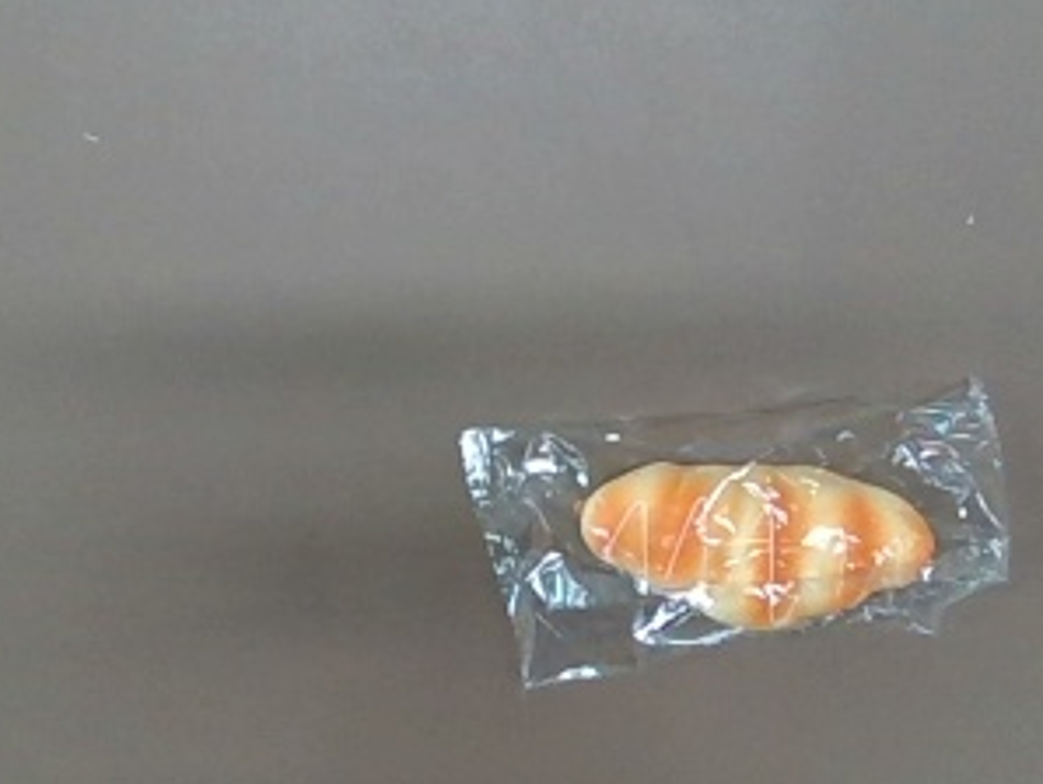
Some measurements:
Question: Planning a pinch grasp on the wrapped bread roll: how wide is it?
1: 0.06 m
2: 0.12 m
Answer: 1: 0.06 m

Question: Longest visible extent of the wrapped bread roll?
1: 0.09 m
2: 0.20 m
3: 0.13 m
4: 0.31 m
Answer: 3: 0.13 m

